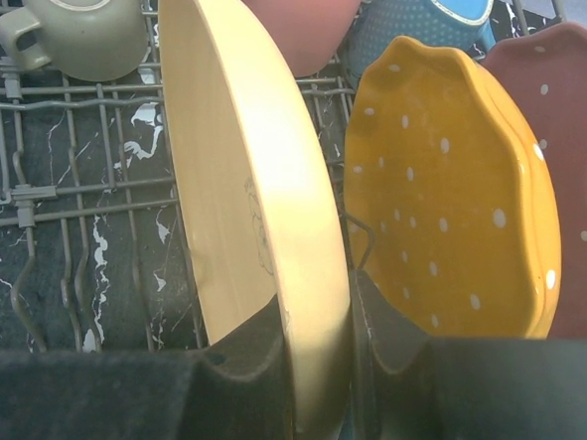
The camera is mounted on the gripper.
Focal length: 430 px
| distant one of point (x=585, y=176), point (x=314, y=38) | Point (x=314, y=38) |
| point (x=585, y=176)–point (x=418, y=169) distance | 9.7 centimetres |
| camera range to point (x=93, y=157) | 29.9 centimetres |
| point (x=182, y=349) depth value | 28.7 centimetres |
